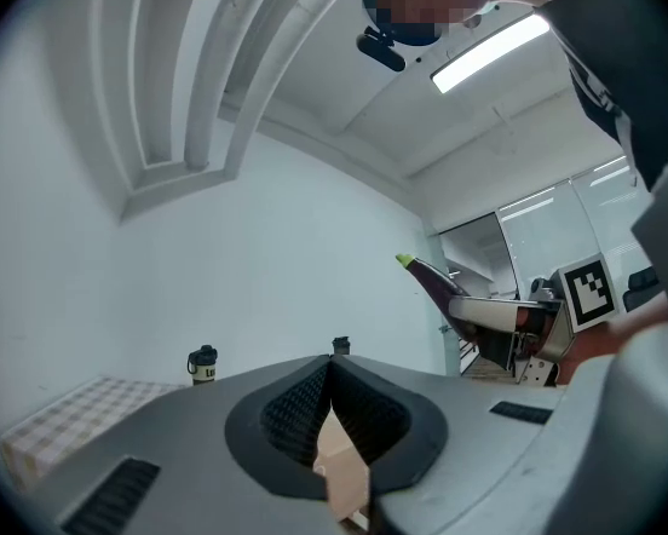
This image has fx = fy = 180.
**Question:** Please report the distance between the lens and the spot at pixel (478, 283). Roughly is fine.
**Answer:** 3127 mm

**Question:** Which object has the greater depth, the eggplant at (430, 280) or the spot at pixel (193, 173)?
**Answer:** the spot at pixel (193, 173)

**Question:** Say the depth of the spot at pixel (315, 225). Roughly is fine.
**Answer:** 1262 mm

**Question:** How far away does the spot at pixel (297, 305) sit from the point where this was shot? Roughly is fine.
**Answer:** 1033 mm

**Question:** In three-dimensional space, how far apart are the spot at pixel (297, 305) and the spot at pixel (470, 280)? Roughly is fine.
**Answer:** 3424 mm

**Question:** Estimate the extra distance from the camera to the spot at pixel (470, 280) compared with the spot at pixel (178, 160). Roughly is fine.
**Answer:** 2239 mm

**Question:** Estimate depth: the spot at pixel (293, 252). Roughly is fine.
**Answer:** 1104 mm

**Question:** What distance is there between the eggplant at (430, 280) and the spot at pixel (193, 173)? Roughly is fine.
**Answer:** 1231 mm

